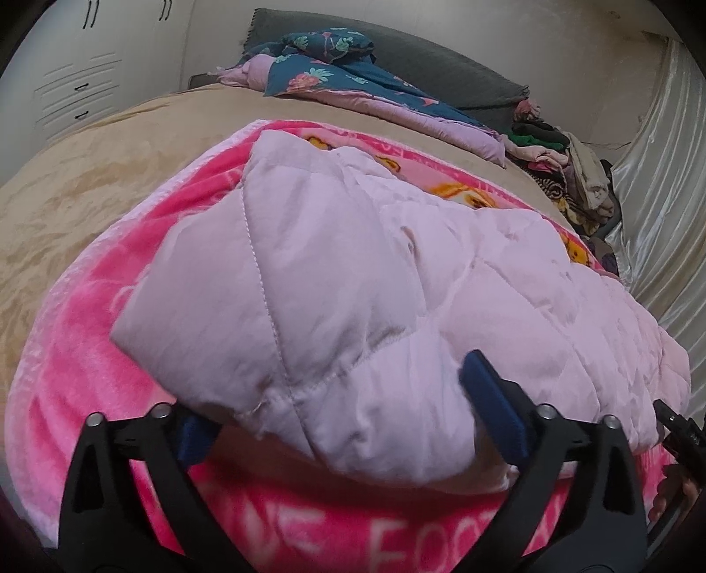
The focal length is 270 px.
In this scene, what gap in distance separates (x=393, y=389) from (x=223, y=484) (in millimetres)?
117

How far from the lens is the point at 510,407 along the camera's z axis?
72 mm

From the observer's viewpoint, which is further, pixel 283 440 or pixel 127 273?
pixel 127 273

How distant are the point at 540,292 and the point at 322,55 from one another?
1485mm

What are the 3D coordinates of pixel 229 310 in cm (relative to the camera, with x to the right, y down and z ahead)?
(-3.6, 0.9, 7.3)

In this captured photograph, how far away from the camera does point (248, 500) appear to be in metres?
0.106

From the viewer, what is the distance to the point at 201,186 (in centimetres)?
29.0

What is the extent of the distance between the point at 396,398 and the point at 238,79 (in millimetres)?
1644

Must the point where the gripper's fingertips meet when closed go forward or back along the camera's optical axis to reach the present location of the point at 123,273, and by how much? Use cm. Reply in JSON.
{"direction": "forward", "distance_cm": 4.5}

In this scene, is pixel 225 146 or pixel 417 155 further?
pixel 417 155

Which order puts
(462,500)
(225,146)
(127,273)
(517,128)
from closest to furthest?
(462,500) → (127,273) → (225,146) → (517,128)

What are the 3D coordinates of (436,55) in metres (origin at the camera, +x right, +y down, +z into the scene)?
(0.606, -1.628, 1.390)

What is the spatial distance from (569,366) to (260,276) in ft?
0.497

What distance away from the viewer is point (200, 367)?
69mm

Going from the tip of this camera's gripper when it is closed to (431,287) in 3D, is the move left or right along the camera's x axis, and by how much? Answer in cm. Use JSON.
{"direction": "right", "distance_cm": 3.9}

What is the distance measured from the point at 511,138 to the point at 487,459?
84.86 inches

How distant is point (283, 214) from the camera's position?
87 mm

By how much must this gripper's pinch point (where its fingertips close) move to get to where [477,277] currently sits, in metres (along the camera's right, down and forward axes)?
(0.068, -0.036, 0.007)

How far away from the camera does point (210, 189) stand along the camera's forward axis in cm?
29.3

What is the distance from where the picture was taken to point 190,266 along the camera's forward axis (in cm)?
7.4

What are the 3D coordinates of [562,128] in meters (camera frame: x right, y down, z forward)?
(1.860, -1.348, 1.575)

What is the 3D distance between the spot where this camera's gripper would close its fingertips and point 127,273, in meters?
0.206

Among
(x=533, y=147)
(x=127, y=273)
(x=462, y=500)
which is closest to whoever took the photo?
(x=462, y=500)

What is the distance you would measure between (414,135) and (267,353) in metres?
1.139

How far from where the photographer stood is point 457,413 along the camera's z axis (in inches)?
3.48

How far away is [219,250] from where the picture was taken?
77 mm

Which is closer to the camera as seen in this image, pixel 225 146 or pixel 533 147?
pixel 225 146
